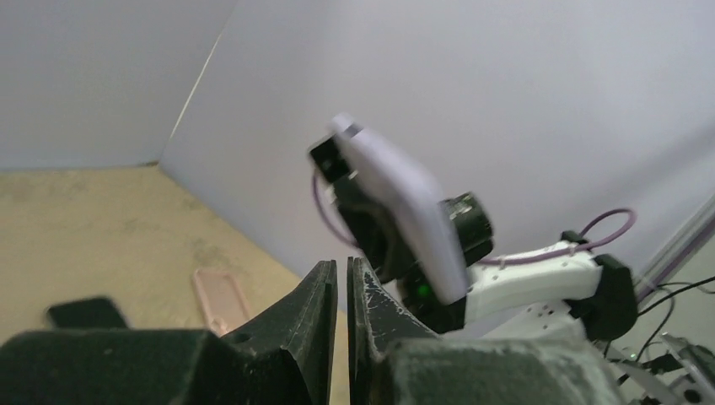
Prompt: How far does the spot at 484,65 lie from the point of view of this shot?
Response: Around 70.4 centimetres.

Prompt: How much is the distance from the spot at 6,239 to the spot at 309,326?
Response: Around 59.0 centimetres.

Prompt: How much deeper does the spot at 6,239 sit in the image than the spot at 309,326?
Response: Around 37.8 centimetres.

